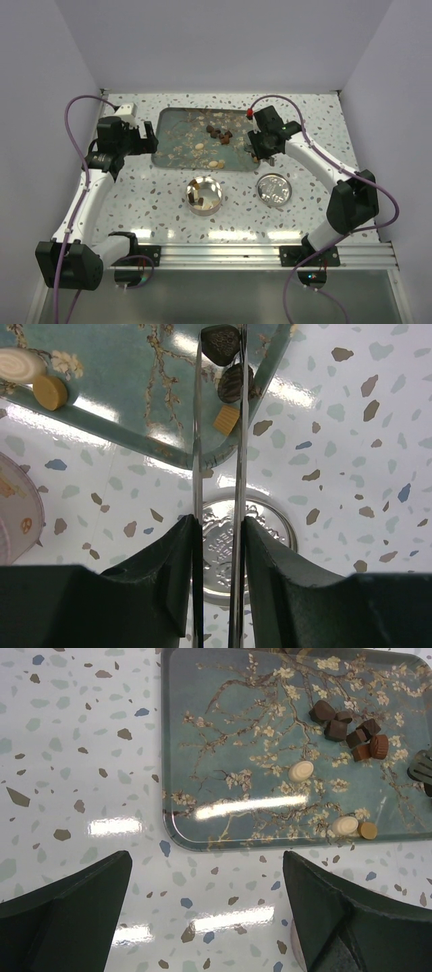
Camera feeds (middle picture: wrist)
camera to the caramel square at pixel column 226, row 419 distance pls
(a) 22.5 cm
(b) 13.3 cm
a
Lateral offset, tool tip to the caramel square at pixel column 226, row 419?
0.6 cm right
